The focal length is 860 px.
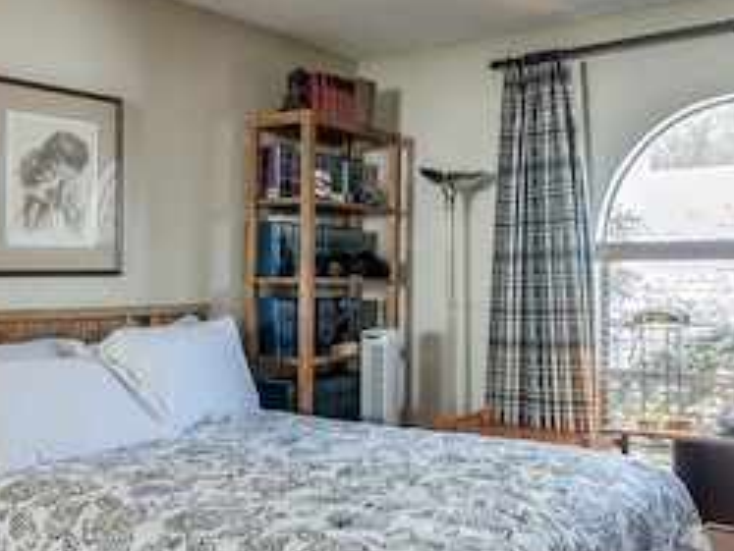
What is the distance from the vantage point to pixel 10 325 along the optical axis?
10.5 ft

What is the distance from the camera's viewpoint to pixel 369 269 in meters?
4.57

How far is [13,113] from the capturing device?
3244 millimetres

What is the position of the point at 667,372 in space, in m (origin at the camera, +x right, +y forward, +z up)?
(1.41, 4.08, -0.46)

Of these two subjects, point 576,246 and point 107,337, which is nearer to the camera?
point 107,337

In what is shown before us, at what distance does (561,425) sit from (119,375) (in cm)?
212

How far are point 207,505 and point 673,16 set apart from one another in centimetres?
315

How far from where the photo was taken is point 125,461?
261 cm

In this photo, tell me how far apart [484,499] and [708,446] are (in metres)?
2.06

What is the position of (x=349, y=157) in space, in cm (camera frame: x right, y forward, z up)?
(-10, 475, 64)

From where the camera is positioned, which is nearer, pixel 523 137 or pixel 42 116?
pixel 42 116

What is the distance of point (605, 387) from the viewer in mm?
4236

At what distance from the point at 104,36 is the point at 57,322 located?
1220 mm

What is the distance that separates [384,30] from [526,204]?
1.15 metres

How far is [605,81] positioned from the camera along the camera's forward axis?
166 inches

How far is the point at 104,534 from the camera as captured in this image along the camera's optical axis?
2035 mm

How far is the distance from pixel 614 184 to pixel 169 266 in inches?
84.2

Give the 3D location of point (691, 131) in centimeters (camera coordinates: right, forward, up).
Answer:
(149, 407, 66)

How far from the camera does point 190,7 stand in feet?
13.2

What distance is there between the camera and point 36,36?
3.36 meters

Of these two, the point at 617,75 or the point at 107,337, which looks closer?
the point at 107,337
